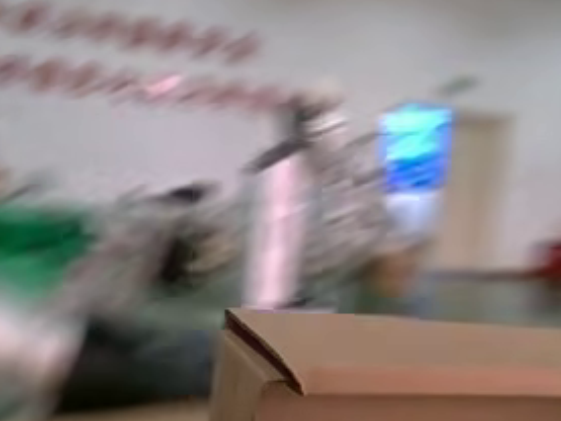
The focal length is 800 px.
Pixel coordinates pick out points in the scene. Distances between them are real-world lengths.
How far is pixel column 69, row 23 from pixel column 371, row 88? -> around 7.1 feet
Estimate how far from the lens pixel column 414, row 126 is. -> around 19.6 feet
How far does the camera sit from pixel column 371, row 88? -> around 19.3 feet
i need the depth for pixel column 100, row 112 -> around 16.9 feet
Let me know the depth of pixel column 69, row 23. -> around 16.6 feet
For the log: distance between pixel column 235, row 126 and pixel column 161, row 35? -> around 2.6 feet
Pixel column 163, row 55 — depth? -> around 17.3 feet
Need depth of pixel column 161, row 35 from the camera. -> around 17.3 feet
